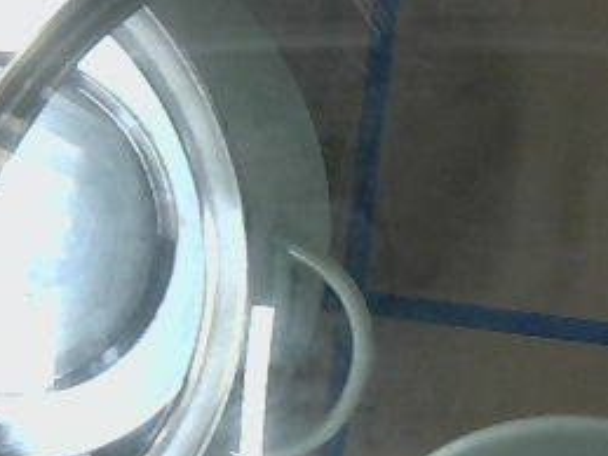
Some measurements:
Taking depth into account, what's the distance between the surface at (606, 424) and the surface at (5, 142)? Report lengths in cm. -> 10.4 cm
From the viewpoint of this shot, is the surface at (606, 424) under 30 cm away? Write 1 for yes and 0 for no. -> 1
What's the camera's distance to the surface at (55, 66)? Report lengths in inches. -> 7.0 in
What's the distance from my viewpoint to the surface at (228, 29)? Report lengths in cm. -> 18.8 cm
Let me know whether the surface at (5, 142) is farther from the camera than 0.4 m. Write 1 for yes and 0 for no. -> 0
